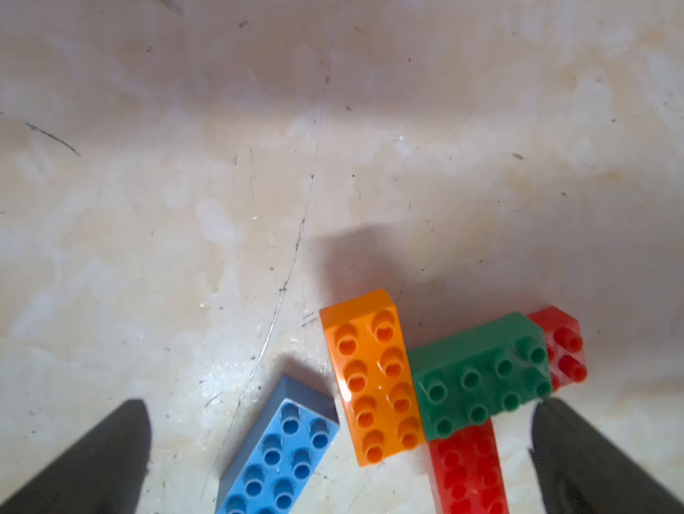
* **fingertip proximity winner the orange lego brick at (x=362, y=321) vs the green brick at (x=480, y=372):** The orange lego brick
* **end effector tip to the blue brick at (x=289, y=438) distance:** 106 millimetres
